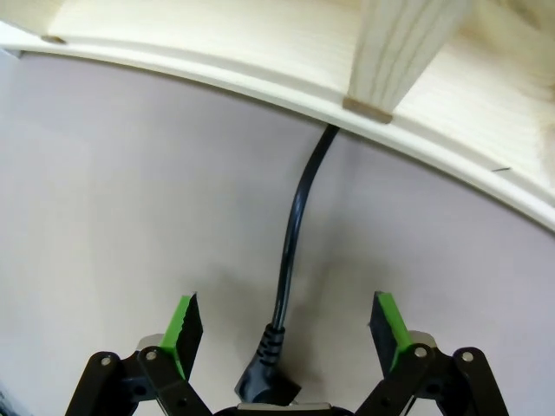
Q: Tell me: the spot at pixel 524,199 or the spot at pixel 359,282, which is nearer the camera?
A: The spot at pixel 524,199
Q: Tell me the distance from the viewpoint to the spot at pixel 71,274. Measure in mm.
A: About 213 mm
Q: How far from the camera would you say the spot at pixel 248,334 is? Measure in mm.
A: About 191 mm
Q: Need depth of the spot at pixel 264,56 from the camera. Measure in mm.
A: About 114 mm
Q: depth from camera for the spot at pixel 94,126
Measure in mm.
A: About 202 mm
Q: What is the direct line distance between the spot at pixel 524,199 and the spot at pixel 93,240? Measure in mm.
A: About 268 mm
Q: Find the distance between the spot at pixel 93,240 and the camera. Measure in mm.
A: About 207 mm
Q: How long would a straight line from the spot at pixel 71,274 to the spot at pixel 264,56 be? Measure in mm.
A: About 220 mm
